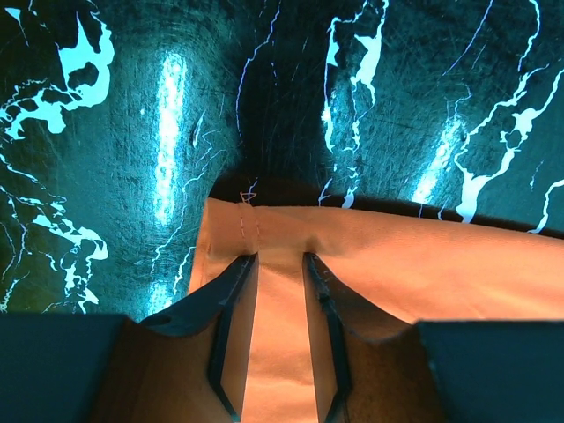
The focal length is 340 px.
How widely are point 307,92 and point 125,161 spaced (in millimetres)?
71

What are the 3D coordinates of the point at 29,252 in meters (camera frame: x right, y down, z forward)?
(-0.109, 0.016, 0.146)

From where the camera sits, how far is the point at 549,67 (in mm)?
117

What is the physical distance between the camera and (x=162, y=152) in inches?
4.95

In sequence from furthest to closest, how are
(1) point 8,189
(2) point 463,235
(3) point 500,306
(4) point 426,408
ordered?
(3) point 500,306
(2) point 463,235
(1) point 8,189
(4) point 426,408

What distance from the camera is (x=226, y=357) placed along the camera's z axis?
7.4 centimetres

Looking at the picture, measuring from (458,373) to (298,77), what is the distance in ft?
0.340

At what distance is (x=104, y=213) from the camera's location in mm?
138

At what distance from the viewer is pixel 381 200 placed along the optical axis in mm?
141

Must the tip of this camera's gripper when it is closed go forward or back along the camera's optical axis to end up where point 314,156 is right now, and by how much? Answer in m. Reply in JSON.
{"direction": "back", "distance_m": 0.019}

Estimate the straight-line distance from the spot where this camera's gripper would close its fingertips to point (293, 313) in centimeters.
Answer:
3.7

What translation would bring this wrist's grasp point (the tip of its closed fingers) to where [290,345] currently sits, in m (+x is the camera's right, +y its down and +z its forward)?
(0.006, 0.051, 0.034)

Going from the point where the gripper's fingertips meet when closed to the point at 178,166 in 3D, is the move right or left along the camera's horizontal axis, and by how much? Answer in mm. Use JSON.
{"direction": "left", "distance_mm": 37}

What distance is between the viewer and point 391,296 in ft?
0.552

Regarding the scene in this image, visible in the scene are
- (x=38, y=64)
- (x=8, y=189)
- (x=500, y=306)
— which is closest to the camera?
(x=38, y=64)

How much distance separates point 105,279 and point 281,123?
10.7 centimetres

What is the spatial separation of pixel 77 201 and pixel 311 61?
10.3 cm

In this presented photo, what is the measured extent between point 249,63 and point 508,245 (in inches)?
5.37

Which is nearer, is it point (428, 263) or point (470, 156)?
point (470, 156)

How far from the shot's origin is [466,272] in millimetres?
161

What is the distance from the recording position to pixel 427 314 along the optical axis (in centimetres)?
17.6

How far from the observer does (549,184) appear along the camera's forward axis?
141 millimetres

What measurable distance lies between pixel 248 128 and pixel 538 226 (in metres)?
0.135

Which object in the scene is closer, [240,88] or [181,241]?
[240,88]

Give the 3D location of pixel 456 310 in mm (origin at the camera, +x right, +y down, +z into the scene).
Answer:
(89, 49, 175)

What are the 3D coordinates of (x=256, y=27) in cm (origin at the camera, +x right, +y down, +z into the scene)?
(-0.9, -5.8, 10.6)

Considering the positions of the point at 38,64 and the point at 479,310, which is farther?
the point at 479,310
